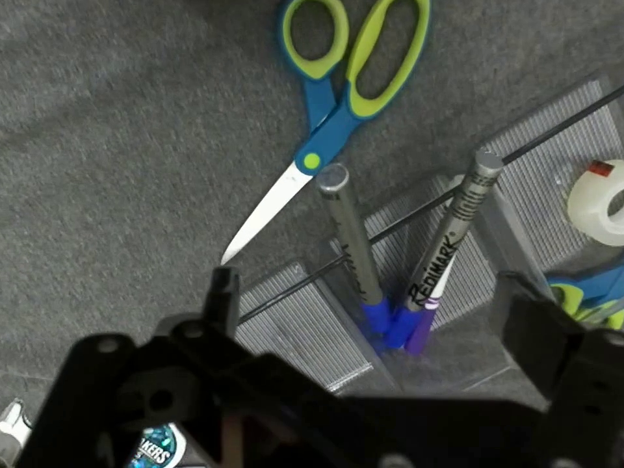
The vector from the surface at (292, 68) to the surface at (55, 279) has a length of 0.216 m.
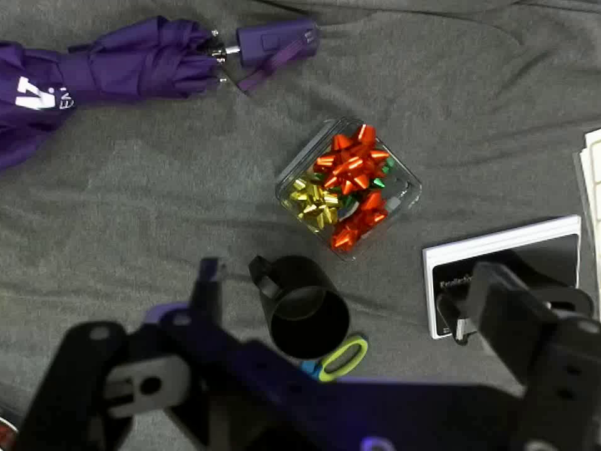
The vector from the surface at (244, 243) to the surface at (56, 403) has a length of 0.453 m.
